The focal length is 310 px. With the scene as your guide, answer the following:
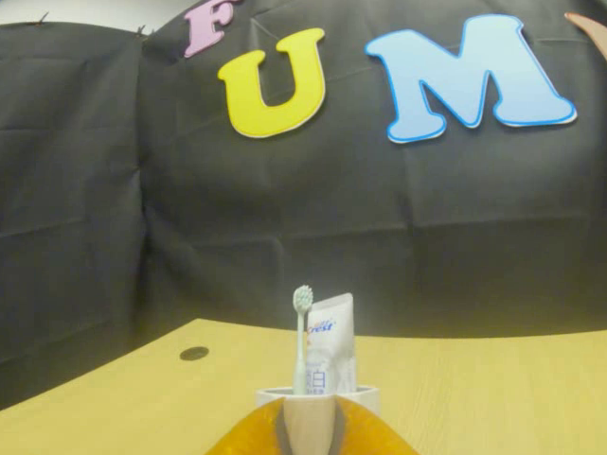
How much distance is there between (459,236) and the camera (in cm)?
48.1

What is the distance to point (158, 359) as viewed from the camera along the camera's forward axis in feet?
1.465

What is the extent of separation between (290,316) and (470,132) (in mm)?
584

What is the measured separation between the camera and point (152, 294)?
34.25 inches

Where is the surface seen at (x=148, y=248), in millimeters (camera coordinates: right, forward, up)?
(-510, 905, -63)

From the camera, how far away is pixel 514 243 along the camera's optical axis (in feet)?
1.386

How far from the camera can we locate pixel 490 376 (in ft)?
0.935

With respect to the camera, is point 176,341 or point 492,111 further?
point 176,341

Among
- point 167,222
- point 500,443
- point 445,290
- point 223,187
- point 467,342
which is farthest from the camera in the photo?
point 167,222

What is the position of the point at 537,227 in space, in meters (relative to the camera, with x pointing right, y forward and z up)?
(0.388, 0.398, 0.017)

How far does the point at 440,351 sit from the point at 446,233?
232mm

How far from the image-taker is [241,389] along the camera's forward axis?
1.117ft

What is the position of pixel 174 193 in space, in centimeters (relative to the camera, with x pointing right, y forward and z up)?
(-38.3, 85.1, 12.5)

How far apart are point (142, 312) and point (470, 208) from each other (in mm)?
934

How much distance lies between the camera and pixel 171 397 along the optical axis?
32.2 centimetres

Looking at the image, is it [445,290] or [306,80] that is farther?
[306,80]

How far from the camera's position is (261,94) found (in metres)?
0.691

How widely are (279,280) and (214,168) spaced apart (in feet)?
1.214

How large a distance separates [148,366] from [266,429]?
0.450 m

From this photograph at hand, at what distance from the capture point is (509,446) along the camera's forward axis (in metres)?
0.156

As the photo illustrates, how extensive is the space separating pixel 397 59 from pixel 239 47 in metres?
0.452

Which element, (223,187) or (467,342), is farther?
(223,187)

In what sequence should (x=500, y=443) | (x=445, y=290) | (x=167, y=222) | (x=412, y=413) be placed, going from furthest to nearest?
(x=167, y=222)
(x=445, y=290)
(x=412, y=413)
(x=500, y=443)
